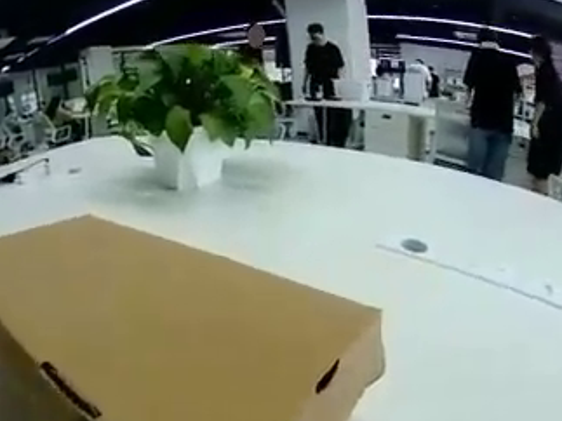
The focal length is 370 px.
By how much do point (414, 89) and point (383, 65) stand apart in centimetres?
131.0

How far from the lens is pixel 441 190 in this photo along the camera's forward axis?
0.762 metres

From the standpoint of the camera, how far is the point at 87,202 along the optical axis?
26.93 inches

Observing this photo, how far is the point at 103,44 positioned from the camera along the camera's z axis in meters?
5.717

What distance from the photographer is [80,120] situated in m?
4.523

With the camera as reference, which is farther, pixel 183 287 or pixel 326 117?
pixel 326 117

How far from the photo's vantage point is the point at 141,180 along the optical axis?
2.725 ft

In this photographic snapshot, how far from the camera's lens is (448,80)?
575.4 centimetres

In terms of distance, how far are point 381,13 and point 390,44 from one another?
0.599 metres

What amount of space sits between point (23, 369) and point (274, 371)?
10.9 centimetres

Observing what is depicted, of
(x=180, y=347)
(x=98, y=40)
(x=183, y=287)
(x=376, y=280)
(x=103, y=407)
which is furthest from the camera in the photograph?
(x=98, y=40)

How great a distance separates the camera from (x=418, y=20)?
5719 mm

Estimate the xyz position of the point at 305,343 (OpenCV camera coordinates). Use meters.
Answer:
(0.011, 0.052, 0.140)

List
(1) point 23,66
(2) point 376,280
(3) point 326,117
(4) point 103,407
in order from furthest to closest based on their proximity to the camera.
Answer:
(1) point 23,66 → (3) point 326,117 → (2) point 376,280 → (4) point 103,407

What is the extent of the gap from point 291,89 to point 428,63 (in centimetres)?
267.3

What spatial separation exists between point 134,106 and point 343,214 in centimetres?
41.3

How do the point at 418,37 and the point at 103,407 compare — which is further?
the point at 418,37

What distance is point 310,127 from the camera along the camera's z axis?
13.910ft

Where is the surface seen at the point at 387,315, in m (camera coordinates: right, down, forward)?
(0.109, 0.097, 0.343)

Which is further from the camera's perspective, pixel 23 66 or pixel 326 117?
pixel 23 66

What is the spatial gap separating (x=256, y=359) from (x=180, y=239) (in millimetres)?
400

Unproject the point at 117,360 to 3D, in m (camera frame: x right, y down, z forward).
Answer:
(-0.059, 0.056, 0.118)

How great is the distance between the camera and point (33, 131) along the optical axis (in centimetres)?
471.8
